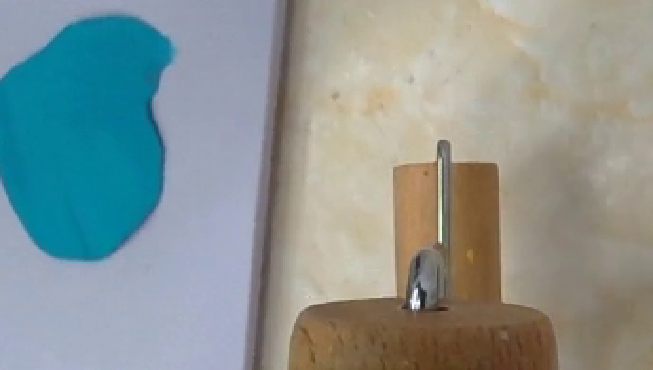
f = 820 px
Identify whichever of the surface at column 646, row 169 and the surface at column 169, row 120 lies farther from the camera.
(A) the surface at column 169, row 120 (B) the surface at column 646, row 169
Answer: A
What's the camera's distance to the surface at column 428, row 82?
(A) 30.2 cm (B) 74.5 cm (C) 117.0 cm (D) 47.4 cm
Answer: A
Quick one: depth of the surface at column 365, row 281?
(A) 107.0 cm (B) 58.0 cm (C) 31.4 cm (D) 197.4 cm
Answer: C
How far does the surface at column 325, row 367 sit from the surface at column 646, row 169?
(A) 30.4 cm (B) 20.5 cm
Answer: B
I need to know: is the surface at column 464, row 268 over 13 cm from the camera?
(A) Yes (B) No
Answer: A
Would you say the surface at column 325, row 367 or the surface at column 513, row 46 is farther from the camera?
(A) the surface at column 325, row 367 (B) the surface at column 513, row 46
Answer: B
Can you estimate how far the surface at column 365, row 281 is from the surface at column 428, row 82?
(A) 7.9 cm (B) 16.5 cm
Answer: A
